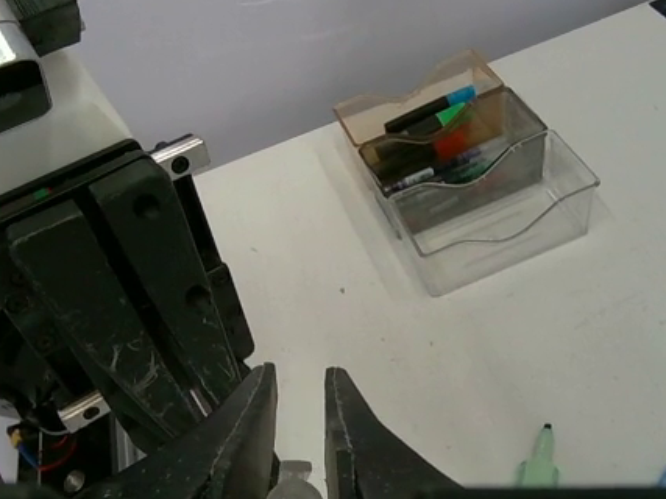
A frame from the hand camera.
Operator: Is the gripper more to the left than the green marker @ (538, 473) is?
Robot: Yes
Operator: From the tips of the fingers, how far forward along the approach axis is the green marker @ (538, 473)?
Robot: 0.105 m
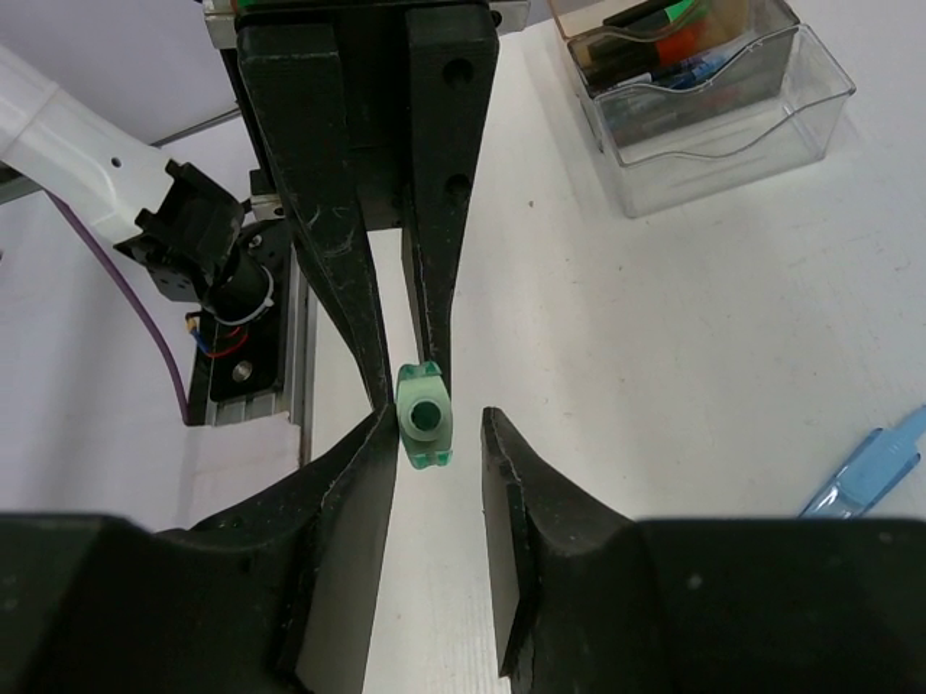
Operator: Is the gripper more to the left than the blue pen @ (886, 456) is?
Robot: Yes
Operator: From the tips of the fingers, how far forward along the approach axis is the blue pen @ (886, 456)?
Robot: 0.077 m
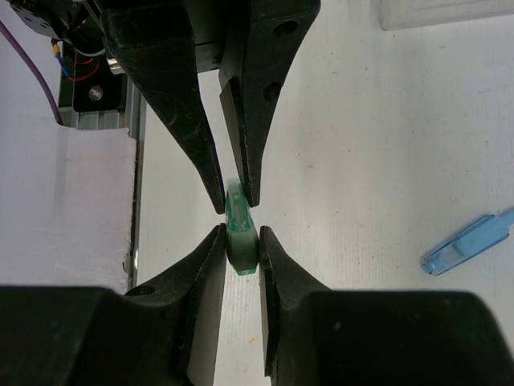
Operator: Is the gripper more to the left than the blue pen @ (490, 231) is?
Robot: Yes
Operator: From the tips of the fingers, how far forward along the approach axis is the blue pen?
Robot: 0.085 m
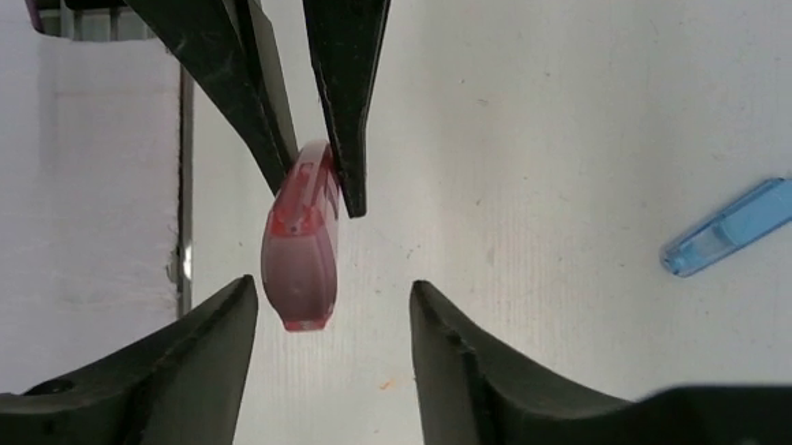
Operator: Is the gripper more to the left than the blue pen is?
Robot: Yes
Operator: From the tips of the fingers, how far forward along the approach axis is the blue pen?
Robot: 0.131 m
